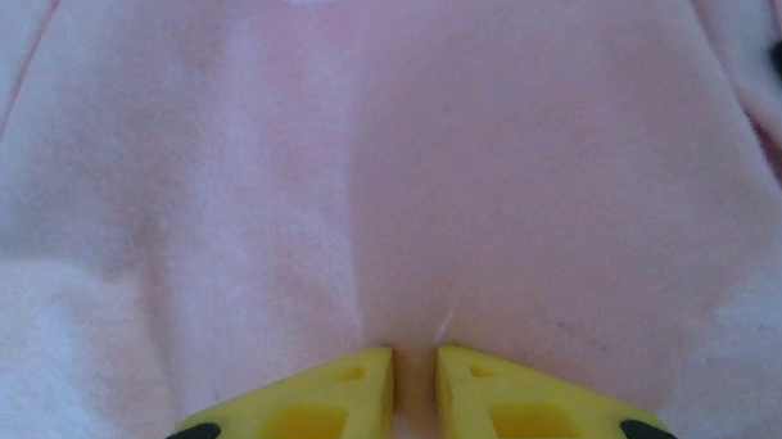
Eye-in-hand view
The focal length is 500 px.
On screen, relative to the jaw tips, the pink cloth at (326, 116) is higher.
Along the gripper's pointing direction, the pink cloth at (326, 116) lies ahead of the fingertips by 3 centimeters.
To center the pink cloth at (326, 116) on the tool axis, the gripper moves 2 centimeters to the left and 4 centimeters up.
